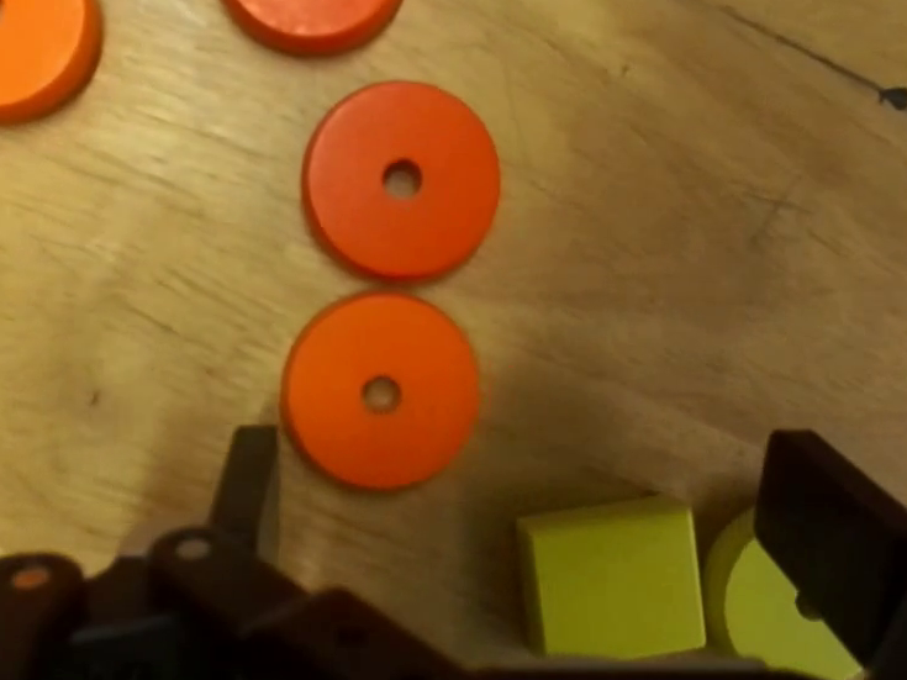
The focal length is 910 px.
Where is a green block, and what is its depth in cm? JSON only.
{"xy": [611, 572], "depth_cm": 16.6}
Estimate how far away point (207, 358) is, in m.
0.173
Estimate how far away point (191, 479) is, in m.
0.174
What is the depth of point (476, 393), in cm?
16.7
